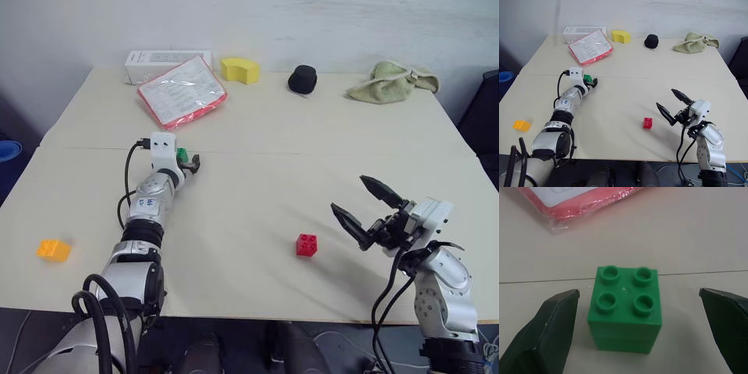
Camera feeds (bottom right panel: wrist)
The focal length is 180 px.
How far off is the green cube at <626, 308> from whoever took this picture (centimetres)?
7.9 centimetres, roughly.
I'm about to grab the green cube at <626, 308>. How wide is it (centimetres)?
Around 3.2 centimetres across.
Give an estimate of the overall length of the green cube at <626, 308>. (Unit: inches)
That's around 1.8 inches.
